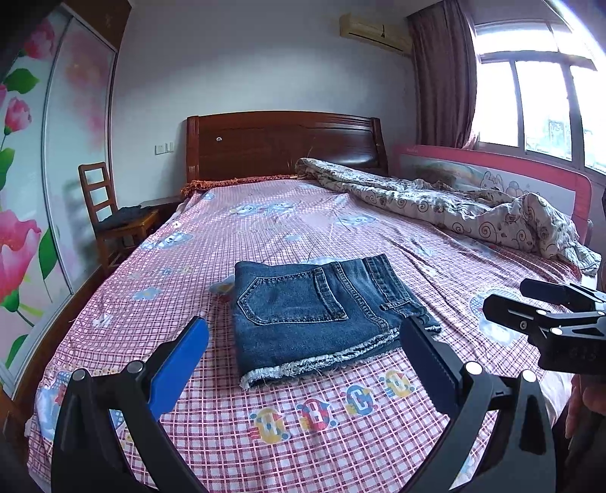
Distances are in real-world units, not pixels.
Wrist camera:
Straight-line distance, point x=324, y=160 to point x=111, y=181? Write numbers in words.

six feet

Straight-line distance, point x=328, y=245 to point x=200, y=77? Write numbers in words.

six feet

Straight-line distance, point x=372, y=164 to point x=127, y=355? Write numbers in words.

eight feet

